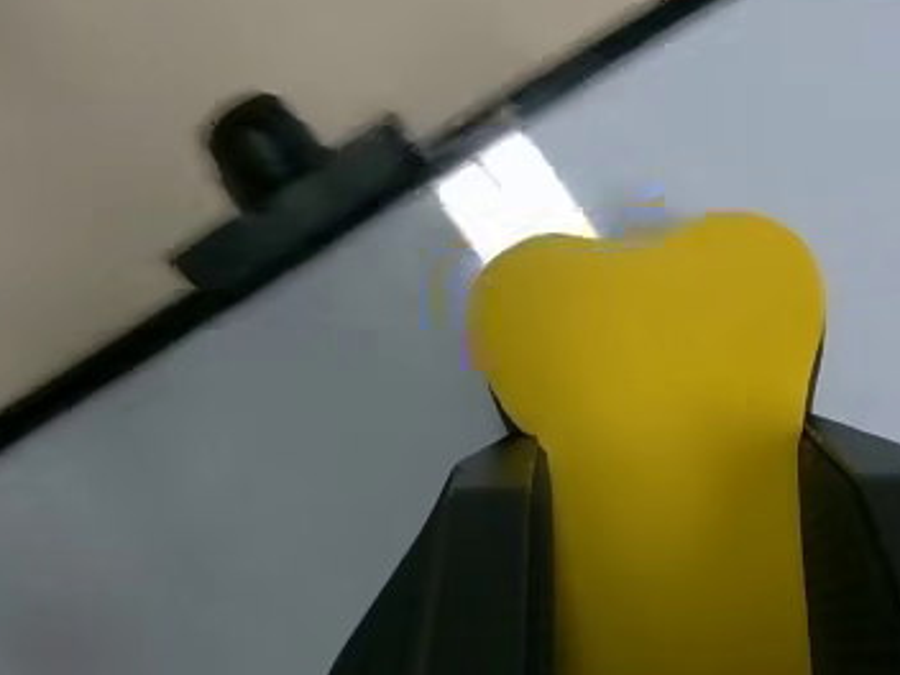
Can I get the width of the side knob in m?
0.012 m

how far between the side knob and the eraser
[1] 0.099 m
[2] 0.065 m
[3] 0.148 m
[2]

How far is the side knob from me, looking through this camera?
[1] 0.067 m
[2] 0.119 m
[2]

